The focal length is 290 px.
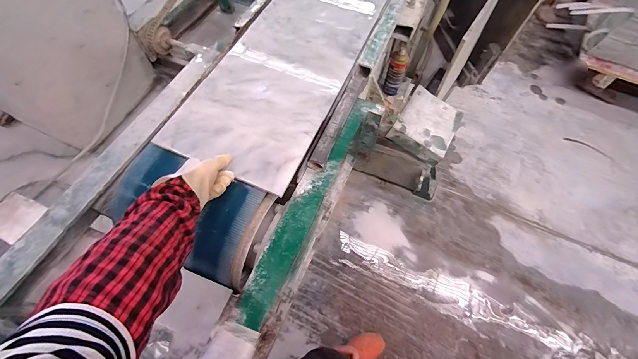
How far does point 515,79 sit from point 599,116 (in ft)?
1.608

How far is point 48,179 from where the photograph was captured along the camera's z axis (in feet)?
4.488

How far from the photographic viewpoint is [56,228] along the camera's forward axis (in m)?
0.549

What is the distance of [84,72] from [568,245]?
2217mm

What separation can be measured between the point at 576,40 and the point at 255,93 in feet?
7.622

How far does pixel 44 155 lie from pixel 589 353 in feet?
8.130

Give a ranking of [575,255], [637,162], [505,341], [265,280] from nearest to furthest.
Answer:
[265,280] < [505,341] < [575,255] < [637,162]

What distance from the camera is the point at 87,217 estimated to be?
23.47 inches

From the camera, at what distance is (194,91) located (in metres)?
0.679

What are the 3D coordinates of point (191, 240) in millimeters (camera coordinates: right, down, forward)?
(-179, 86, 410)

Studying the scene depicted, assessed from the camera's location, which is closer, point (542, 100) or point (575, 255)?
point (575, 255)

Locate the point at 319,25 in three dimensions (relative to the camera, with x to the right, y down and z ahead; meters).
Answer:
(0.003, -0.416, 0.794)

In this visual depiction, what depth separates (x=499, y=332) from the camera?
1100 millimetres

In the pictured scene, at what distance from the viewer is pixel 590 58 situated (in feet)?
5.024

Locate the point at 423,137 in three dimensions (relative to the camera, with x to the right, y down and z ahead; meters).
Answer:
(0.390, -0.156, 1.096)

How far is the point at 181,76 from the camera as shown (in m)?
0.741

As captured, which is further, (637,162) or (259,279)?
(637,162)

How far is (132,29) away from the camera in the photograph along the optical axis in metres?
1.369

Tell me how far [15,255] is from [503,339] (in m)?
1.439

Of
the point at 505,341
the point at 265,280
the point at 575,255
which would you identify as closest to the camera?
the point at 265,280

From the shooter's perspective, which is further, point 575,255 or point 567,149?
point 567,149

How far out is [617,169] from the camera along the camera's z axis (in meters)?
1.462

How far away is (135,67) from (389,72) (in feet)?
4.093
